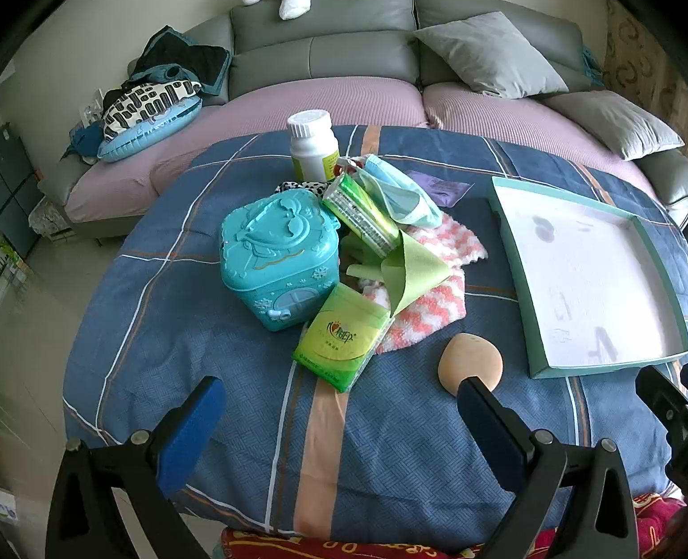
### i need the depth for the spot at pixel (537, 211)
about 27 centimetres

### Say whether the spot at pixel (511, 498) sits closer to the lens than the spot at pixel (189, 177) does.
yes

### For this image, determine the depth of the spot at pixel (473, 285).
about 23 centimetres

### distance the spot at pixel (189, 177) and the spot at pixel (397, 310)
about 43 centimetres

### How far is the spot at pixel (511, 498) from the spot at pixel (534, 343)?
about 12 centimetres

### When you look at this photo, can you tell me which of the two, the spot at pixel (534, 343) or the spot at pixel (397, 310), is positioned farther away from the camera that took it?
the spot at pixel (534, 343)

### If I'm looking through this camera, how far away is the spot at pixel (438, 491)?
about 13 centimetres

